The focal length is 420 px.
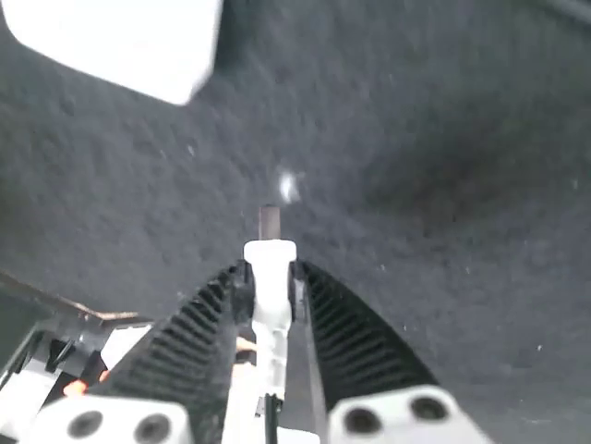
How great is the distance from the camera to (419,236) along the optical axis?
0.501ft

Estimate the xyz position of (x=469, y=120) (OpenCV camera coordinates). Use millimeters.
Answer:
(50, -27, 118)

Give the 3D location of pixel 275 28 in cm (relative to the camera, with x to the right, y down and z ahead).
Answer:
(-0.4, -4.9, 11.1)

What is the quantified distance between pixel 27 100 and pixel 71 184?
0.124 ft

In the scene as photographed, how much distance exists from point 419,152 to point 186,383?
92 millimetres

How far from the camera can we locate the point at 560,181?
126 mm

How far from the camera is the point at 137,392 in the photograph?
8.2 centimetres

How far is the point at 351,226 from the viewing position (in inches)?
6.14

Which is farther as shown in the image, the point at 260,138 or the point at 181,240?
the point at 181,240

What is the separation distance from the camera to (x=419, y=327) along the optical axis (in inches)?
7.57

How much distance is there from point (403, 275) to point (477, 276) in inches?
1.09

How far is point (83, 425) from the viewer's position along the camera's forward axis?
7.4 centimetres

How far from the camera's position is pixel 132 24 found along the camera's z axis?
0.095 m

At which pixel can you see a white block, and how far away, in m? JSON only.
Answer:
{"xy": [120, 42], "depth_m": 0.097}

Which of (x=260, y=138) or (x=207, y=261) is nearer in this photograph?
(x=260, y=138)

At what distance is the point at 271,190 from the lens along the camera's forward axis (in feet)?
0.497

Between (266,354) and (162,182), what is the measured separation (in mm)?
77

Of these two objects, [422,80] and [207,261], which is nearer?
[422,80]
